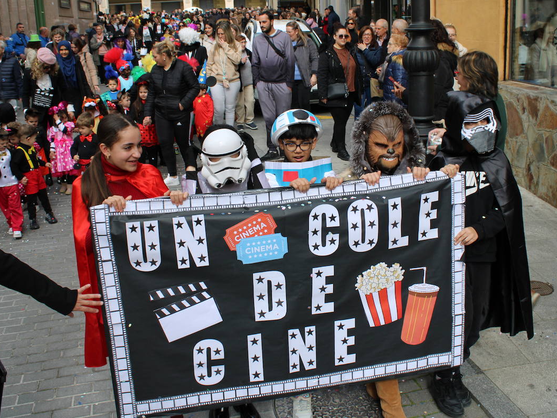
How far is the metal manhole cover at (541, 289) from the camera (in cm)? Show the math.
Endpoints: (531, 286), (554, 290)
True size ≈ 19.9 cm
Size in the image = √((554 − 531)² + (290 − 286)²) = 23 px
Focal length ≈ 600 px
Depth = focal length × true size ÷ size in the image = 600 × 19.9 ÷ 23 = 519.1 cm
